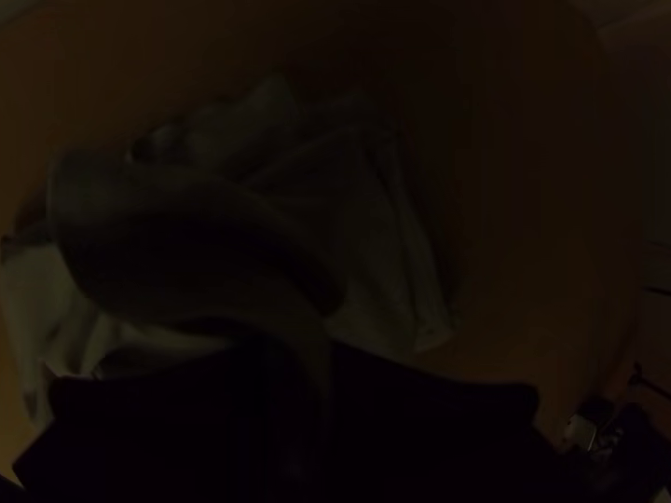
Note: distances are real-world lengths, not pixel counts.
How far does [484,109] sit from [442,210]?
0.366 feet

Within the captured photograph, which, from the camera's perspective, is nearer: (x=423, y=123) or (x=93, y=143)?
(x=93, y=143)

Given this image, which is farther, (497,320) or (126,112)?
(497,320)

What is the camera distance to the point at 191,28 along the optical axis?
17.9cm

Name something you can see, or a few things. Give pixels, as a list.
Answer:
- t-shirt (175, 247)

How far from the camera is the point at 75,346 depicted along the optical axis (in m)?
0.141

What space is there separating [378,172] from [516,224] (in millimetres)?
182

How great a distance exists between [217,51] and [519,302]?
341 mm

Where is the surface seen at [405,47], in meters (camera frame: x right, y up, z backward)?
(0.065, 0.171, -0.228)

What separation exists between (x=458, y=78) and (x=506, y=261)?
0.556 feet

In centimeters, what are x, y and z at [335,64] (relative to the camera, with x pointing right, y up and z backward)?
(0.4, 13.9, -21.2)

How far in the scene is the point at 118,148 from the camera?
0.174m

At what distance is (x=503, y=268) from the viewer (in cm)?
26.9

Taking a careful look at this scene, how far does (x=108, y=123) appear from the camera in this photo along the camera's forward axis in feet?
0.556

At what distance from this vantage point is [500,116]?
258mm

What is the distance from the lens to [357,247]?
0.162 meters

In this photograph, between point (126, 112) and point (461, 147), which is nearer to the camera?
point (126, 112)

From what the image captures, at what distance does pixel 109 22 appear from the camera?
157mm
